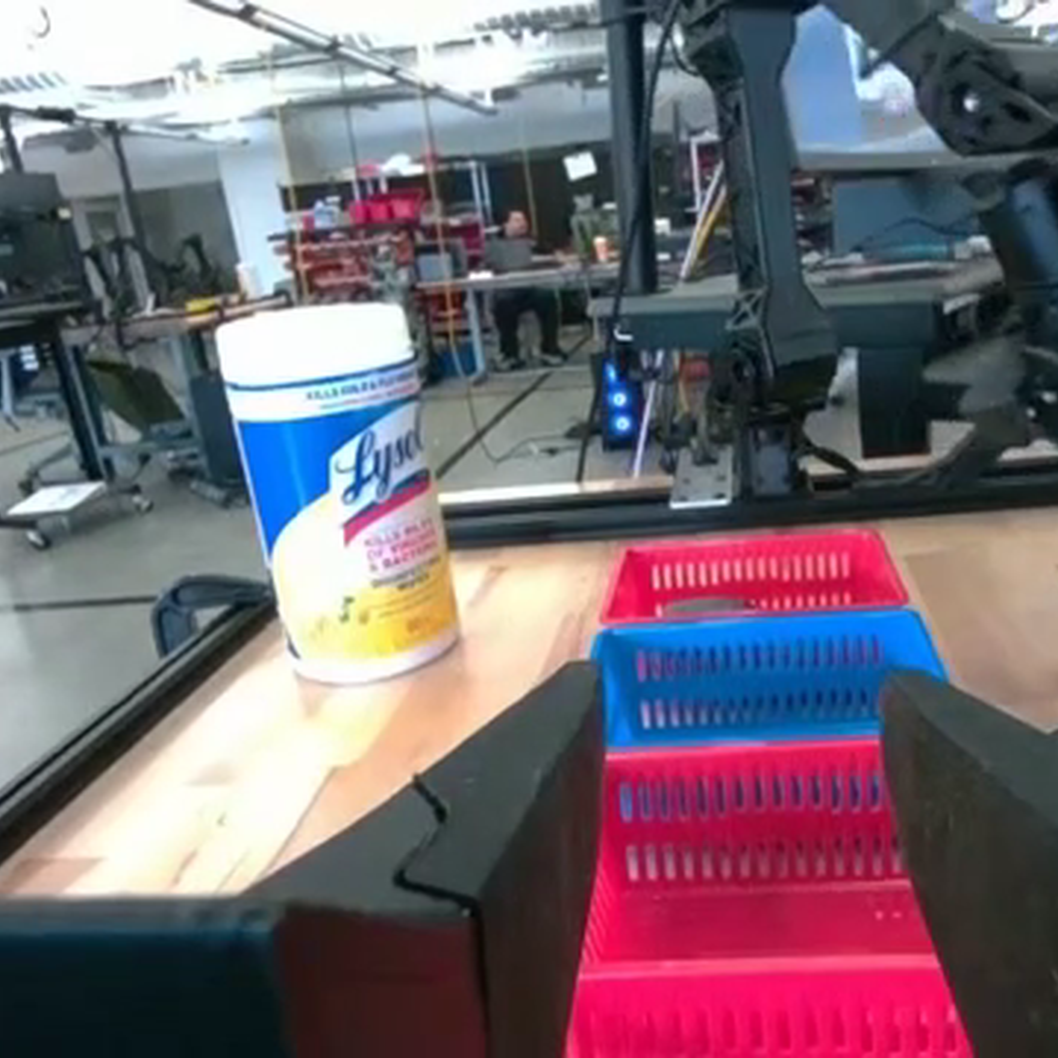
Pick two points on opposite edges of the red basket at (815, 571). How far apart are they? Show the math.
True span ≈ 13.1 cm
Edges: (613, 584), (895, 567)
Apparent span = √((895 − 613)² + (584 − 567)²) = 283 px
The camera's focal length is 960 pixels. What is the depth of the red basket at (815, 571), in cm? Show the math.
Depth = focal length × true span / apparent span = 960 × 13.1 / 283 = 44.4 cm
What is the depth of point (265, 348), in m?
0.451
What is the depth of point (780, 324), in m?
0.606
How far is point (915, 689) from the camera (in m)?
0.098
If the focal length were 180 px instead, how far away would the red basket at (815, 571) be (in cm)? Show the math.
Depth = focal length × true span / apparent span = 180 × 13.1 / 283 = 8.3 cm
